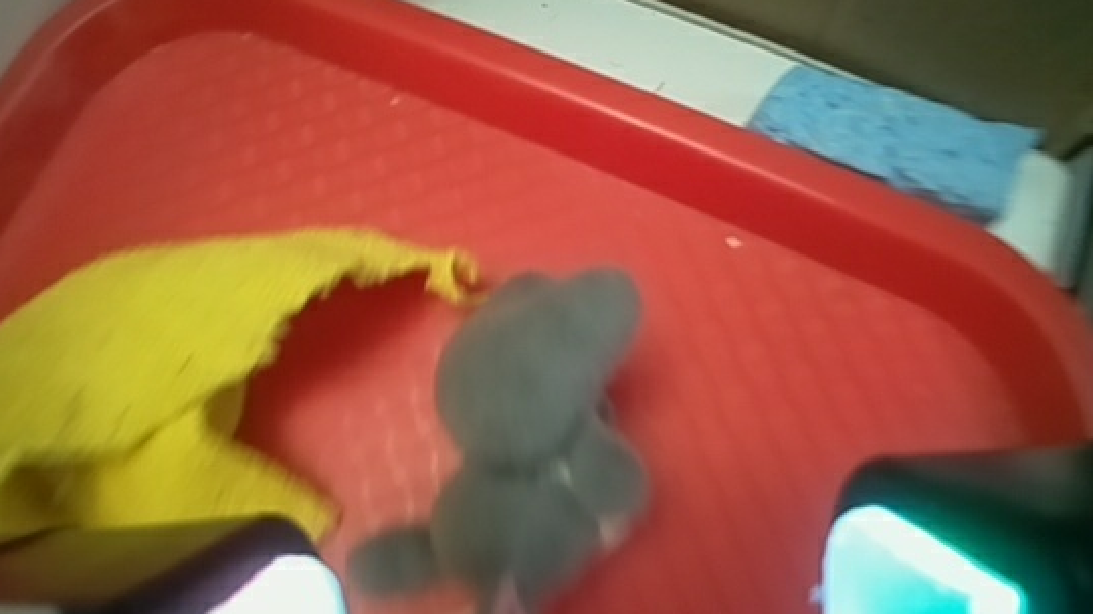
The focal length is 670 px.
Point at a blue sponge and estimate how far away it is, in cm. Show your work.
Position in the image: (898, 140)
Edge pixels: (776, 84), (1011, 177)
Apparent size = √((1011 − 776)² + (177 − 84)²) = 253 px
True size ≈ 6.3 cm
Distance from the camera = focal length × true size ÷ apparent size = 670 × 6.3 ÷ 253 = 16.7 cm
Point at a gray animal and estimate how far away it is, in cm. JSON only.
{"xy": [528, 453], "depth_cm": 11.7}
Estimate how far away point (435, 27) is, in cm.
16.9
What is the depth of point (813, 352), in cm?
16.1
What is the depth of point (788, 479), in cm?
15.2
